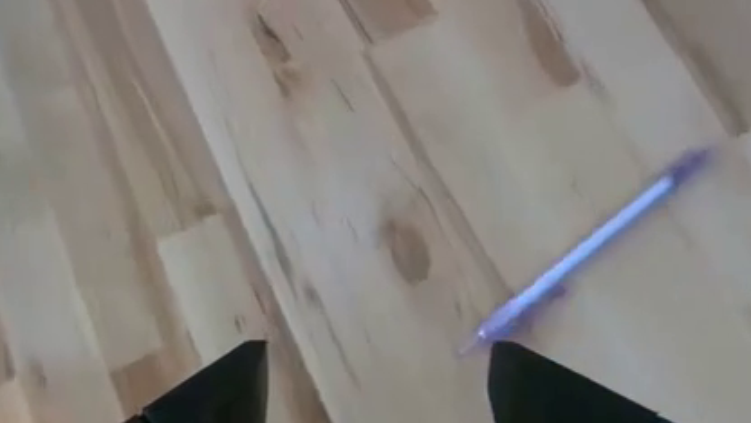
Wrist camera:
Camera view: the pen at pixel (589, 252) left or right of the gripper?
right
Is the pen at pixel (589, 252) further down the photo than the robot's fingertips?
no
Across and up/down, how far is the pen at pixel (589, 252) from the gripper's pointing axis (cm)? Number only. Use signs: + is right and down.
(10.2, 2.6)
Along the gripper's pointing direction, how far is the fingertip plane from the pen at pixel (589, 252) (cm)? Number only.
15.1
